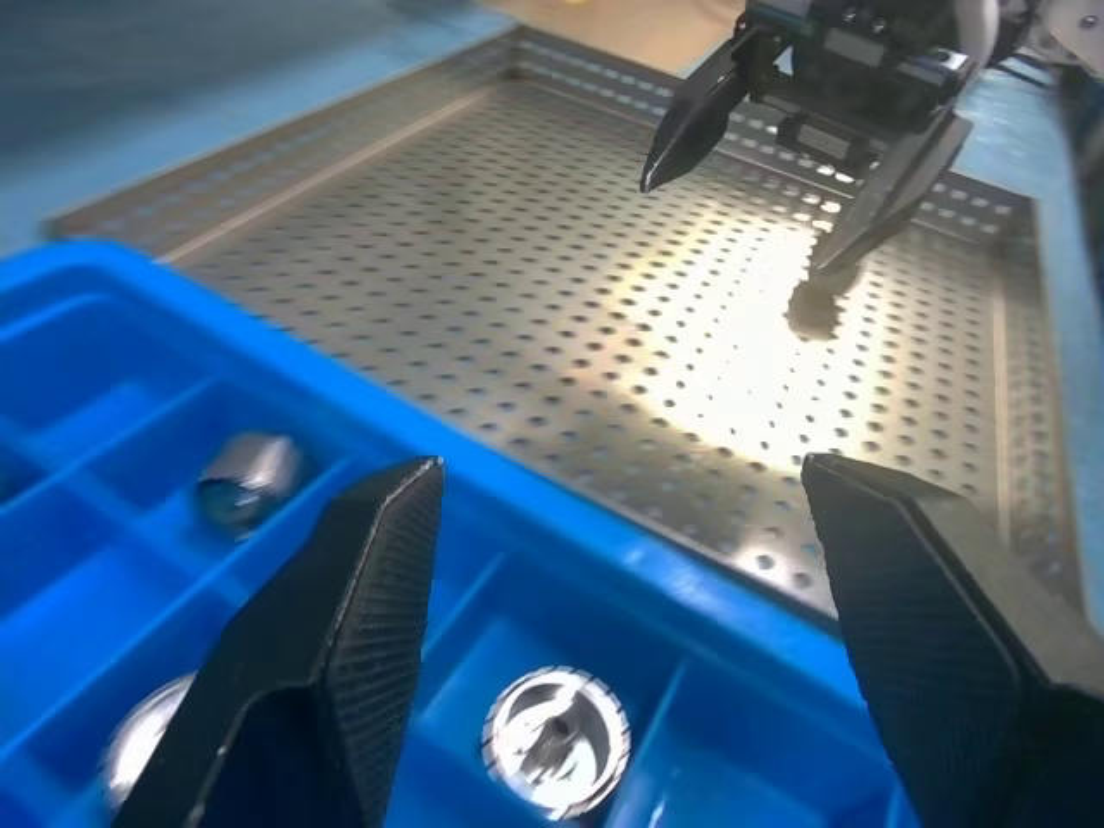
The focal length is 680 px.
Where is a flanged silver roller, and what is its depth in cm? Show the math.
Position in the image: (558, 725)
Edges: (503, 690), (615, 786)
Apparent size = √((615 - 503)² + (786 - 690)²) = 148 px
Physical size ≈ 3.6 cm
Distance = focal length × physical size / apparent size = 680 × 3.6 / 148 = 16.5 cm
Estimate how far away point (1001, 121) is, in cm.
63.9
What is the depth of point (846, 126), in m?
0.25
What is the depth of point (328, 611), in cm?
6.6
